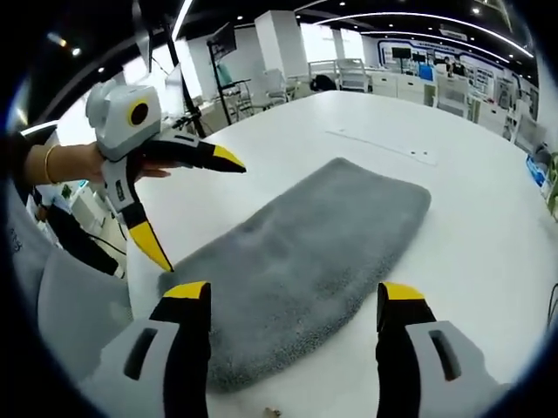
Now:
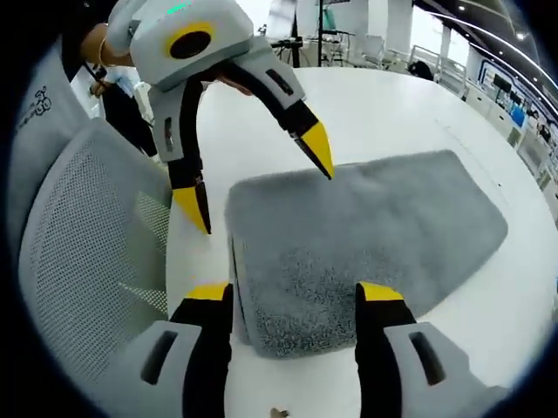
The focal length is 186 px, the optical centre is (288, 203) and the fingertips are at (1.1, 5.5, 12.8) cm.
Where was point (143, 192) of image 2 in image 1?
[110, 302]
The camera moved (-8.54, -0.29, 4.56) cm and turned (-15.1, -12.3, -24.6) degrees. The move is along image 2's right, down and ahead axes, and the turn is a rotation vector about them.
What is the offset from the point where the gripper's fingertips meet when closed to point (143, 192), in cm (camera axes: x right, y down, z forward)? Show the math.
In image 1: (110, 302)
Lens distortion: too large to triangulate
Depth by eye: about 19.0 cm
Right of the camera: about -19.2 cm
Down from the camera: about -1.4 cm
From the fingertips = (right, down, depth) - fingertips = (-19.2, -1.4, 19.0) - (1.1, 5.5, 12.8) = (-20.3, -6.9, 6.2) cm
Between the fingers? no
